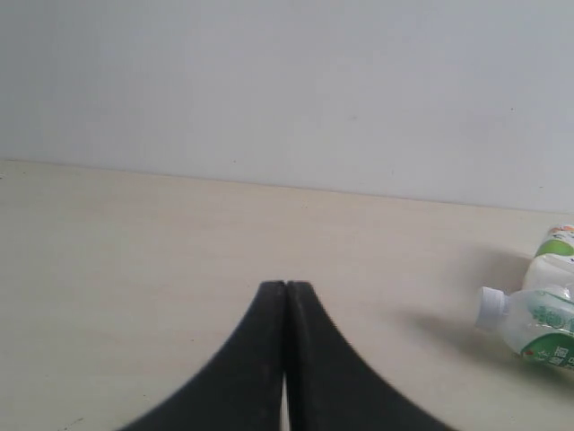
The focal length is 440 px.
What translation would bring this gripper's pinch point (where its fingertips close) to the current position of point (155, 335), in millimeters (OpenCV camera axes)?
(-117, 92, 275)

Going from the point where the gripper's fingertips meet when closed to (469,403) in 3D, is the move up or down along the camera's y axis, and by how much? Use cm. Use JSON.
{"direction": "down", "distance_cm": 13.8}

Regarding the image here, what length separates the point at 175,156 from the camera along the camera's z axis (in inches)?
27.66

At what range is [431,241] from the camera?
60.9 cm

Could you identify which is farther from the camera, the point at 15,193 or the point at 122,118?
the point at 122,118

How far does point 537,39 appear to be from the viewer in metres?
0.63

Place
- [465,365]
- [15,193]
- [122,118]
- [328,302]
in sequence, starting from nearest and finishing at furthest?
[465,365] < [328,302] < [15,193] < [122,118]

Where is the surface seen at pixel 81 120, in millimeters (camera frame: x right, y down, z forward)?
(-308, -113, 672)

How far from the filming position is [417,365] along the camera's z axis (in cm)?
39.7

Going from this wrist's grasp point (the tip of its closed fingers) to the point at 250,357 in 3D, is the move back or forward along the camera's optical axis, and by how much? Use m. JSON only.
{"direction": "back", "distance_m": 0.041}

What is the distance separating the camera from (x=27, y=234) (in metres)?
0.52

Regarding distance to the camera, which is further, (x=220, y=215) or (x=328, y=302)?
(x=220, y=215)

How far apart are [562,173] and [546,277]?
1.220 feet

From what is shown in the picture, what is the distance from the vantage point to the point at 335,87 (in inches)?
25.83

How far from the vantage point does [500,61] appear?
0.65 meters

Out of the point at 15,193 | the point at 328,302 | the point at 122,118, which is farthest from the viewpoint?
the point at 122,118

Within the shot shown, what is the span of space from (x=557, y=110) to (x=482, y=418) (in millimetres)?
521

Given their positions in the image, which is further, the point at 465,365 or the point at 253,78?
the point at 253,78

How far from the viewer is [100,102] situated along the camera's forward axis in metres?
0.66

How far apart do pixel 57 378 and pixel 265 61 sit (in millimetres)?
465

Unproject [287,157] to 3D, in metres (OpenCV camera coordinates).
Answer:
(0.003, -0.061, 0.708)

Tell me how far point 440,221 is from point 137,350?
1.562 ft

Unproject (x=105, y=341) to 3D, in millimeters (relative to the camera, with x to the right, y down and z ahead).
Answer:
(-155, 125, 383)

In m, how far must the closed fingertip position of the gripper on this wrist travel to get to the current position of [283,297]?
0.02

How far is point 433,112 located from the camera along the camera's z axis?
681 millimetres

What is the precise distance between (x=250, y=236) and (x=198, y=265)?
91 mm

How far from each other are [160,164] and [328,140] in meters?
0.27
